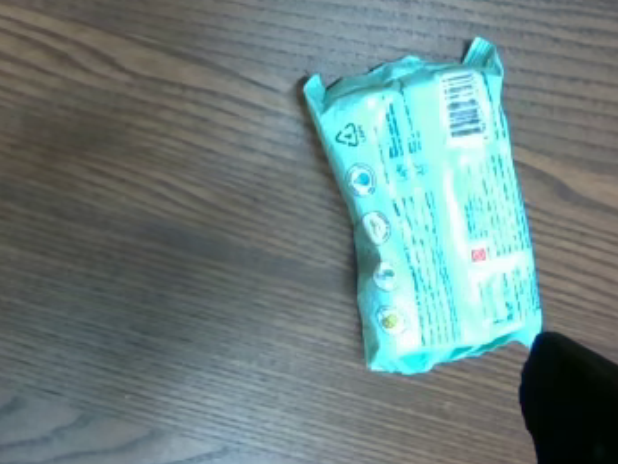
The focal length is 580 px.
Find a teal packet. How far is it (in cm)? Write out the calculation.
Location: (411, 124)
Opposite edges: (399, 61), (467, 355)
Size in pixels = sqrt((467 - 399)**2 + (355 - 61)**2) = 302 px
Actual size ~ 12.1 cm
Distance from the camera = focal length * actual size / size in pixels = 580 * 12.1 / 302 = 23.2 cm
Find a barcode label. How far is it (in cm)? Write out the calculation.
Location: (459, 86)
Opposite edges: (459, 76), (469, 139)
Size in pixels = sqrt((469 - 459)**2 + (139 - 76)**2) = 64 px
Actual size ~ 2.5 cm
Distance from the camera = focal length * actual size / size in pixels = 580 * 2.5 / 64 = 22.7 cm
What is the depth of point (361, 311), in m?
0.239
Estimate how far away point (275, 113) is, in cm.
24.4
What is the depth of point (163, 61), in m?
0.240
